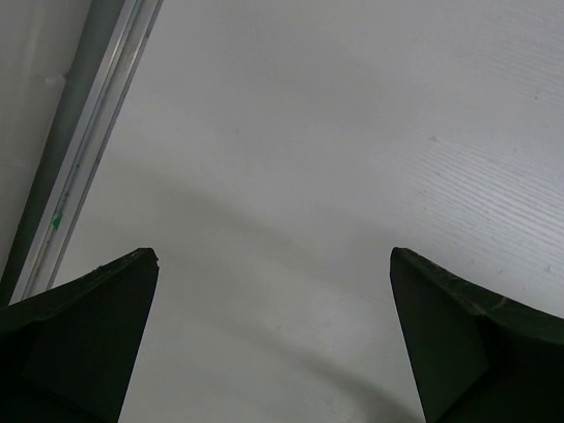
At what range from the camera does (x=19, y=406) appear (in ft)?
0.245

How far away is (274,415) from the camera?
33.6 cm

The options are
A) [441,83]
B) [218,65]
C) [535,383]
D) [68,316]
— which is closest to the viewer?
[535,383]

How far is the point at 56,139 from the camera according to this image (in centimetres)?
42.3

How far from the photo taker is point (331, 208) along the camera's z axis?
1.069ft

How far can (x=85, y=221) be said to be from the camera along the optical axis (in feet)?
1.168

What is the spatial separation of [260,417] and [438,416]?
0.890 ft

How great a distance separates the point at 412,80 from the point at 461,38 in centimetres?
4.8

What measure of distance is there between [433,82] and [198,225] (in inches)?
8.69

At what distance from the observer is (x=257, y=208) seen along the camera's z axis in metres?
0.334

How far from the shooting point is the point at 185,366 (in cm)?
34.6

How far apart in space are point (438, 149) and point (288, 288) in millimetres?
162

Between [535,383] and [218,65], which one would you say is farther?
[218,65]

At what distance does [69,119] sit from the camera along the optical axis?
41.8cm

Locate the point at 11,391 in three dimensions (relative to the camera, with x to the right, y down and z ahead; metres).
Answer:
(-0.049, 0.032, 0.073)

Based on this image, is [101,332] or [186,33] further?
[186,33]

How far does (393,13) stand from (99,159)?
0.900ft

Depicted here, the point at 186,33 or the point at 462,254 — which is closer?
the point at 462,254

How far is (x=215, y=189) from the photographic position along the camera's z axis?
33.9cm

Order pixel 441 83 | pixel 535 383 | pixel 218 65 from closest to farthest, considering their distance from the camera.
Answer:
pixel 535 383 < pixel 441 83 < pixel 218 65

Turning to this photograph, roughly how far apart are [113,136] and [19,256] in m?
0.189

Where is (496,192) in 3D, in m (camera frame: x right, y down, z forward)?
(0.164, -0.015, 0.308)

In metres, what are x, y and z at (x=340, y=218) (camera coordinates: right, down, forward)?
(0.047, 0.005, 0.325)
